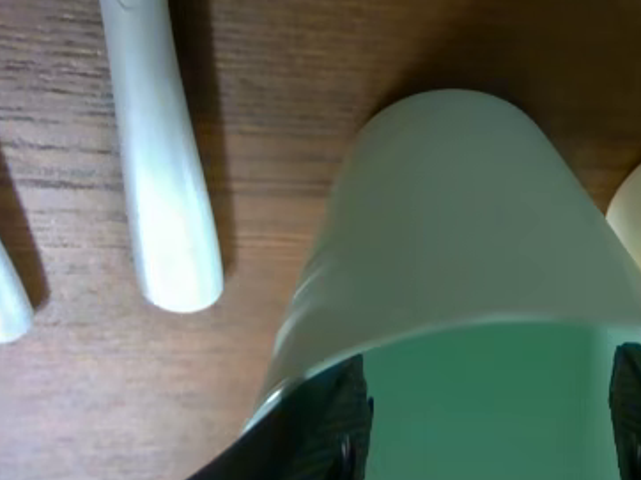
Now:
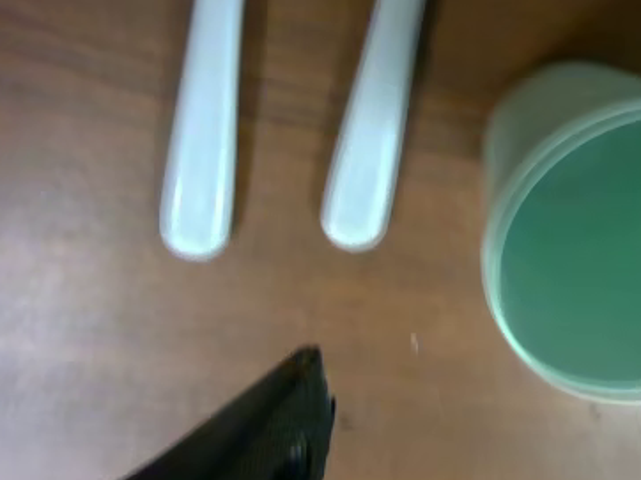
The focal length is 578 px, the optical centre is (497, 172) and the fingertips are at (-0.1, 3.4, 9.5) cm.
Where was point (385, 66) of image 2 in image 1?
[157, 129]
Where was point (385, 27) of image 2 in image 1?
[137, 78]
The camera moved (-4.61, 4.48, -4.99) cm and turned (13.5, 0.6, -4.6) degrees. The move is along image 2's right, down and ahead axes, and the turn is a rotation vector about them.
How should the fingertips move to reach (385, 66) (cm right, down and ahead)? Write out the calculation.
Match in image 1: (157, 129)
Lens distortion: small
Corrected for the turn = (157, 129) rotated by (-13.5, -0.6, 4.6) degrees = (146, 238)
Shift in x = 146 − 385 = -239 px
Pixels from centre = 146 − 497 = -351 px
Depth = (focal length × move right − pixels from centre × move ahead) / shift = (578 × (-4.61) − (-351) × (-4.99)) / (-239) = (-2664.58 − 1751.49) / (-239) = -4416.07 / (-239) = 18.5 cm
Right of the camera = (x − centre x) × depth / focal length = (385 − 497) × 18.5 / 578 = -3.6 cm
Down from the camera = (y − centre y) × depth / focal length = (66 − 172) × 18.5 / 578 = -3.4 cm
Offset = (right, down, depth) − fingertips = (-3.6, -3.4, 18.5) − (-0.1, 3.4, 9.5) = (-3.5, -6.8, 9.0) cm
Between the fingers? no
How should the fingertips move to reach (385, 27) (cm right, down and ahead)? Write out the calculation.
Match in image 1: (137, 78)
Lens distortion: small
Corrected for the turn = (137, 78) rotated by (-13.5, -0.6, 4.6) degrees = (138, 186)
Shift in x = 138 − 385 = -247 px
Pixels from centre = 138 − 497 = -359 px
Depth = (focal length × move right − pixels from centre × move ahead) / shift = (578 × (-4.61) − (-359) × (-4.99)) / (-247) = (-2664.58 − 1791.41) / (-247) = -4455.99 / (-247) = 18.0 cm
Right of the camera = (x − centre x) × depth / focal length = (385 − 497) × 18.0 / 578 = -3.5 cm
Down from the camera = (y − centre y) × depth / focal length = (27 − 172) × 18.0 / 578 = -4.5 cm
Offset = (right, down, depth) − fingertips = (-3.5, -4.5, 18.0) − (-0.1, 3.4, 9.5) = (-3.4, -7.9, 8.5) cm
Between the fingers? no
